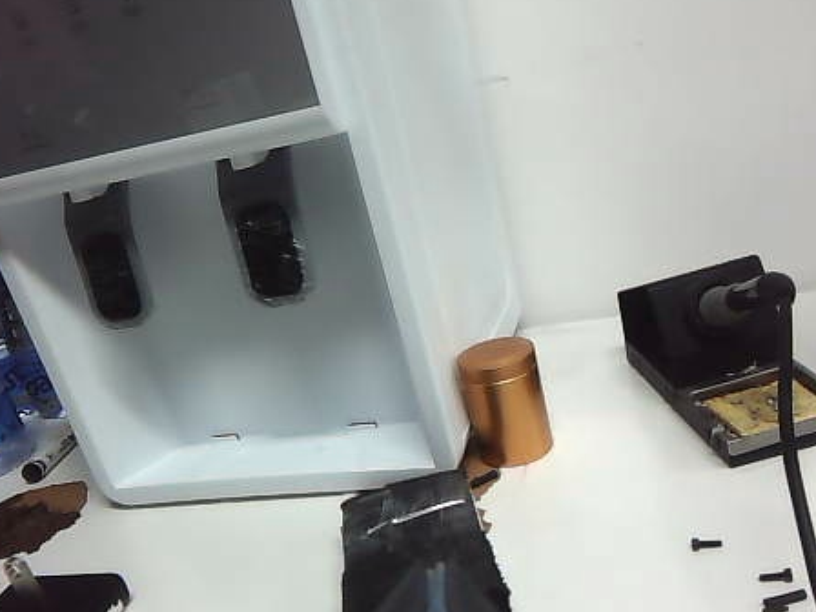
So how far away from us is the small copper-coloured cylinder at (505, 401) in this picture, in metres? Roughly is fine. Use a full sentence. Along the camera's viewing axis, the small copper-coloured cylinder at (505, 401) is 0.46 m out.
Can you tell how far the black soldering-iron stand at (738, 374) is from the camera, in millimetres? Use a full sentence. The depth of the black soldering-iron stand at (738, 374) is 486 mm.
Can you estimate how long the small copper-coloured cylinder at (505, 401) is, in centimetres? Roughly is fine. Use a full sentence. Judging from the image, the small copper-coloured cylinder at (505, 401) is about 7 cm long.
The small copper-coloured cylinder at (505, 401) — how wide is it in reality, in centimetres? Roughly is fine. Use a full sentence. For the small copper-coloured cylinder at (505, 401), the width is 4 cm.
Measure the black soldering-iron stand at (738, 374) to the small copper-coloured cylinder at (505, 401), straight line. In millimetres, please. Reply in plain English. Straight-line distance, the black soldering-iron stand at (738, 374) to the small copper-coloured cylinder at (505, 401): 141 mm.
